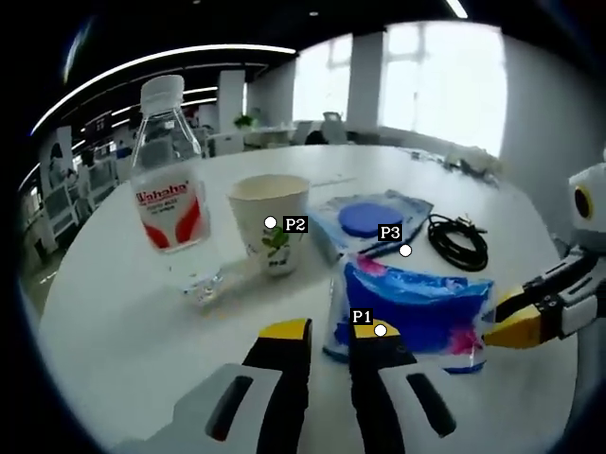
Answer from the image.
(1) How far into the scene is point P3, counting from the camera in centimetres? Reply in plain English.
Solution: 23.2 cm.
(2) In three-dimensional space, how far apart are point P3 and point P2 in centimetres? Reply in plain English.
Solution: 16.7 cm
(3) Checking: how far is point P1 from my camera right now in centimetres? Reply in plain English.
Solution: About 8.7 cm.
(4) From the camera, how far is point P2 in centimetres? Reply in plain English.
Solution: 14.7 cm.
